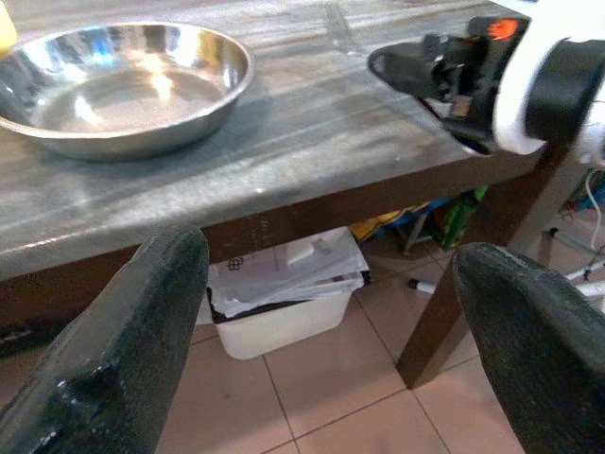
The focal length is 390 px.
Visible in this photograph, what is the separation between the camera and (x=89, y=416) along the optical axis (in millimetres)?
53

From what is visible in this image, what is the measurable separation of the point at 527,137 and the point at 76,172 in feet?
0.789

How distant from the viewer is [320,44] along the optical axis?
0.353 m

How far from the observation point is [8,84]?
231 mm

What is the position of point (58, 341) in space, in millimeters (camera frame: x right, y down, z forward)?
(-39, 18, 60)

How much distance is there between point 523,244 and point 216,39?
43.3cm

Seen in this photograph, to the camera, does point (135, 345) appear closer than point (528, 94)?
Yes

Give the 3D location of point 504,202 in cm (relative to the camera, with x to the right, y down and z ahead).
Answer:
(23.2, -2.7, 44.7)

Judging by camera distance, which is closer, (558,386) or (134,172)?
(558,386)

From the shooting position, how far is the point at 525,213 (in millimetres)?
428

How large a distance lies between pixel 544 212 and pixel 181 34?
41.9 centimetres

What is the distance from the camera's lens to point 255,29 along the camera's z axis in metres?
0.372

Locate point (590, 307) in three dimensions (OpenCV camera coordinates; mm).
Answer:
(50, 14, 67)

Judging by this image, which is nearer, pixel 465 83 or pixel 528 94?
pixel 528 94

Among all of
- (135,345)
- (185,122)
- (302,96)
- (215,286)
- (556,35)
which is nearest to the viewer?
(135,345)

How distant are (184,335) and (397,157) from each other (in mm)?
186

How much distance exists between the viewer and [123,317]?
62mm

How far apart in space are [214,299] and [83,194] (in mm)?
499

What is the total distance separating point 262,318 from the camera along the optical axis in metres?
0.740

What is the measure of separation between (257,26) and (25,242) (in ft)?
0.988

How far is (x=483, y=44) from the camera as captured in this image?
186 mm

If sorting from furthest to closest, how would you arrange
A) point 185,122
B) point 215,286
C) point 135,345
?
point 215,286 > point 185,122 > point 135,345

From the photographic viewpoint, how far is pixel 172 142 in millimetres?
214
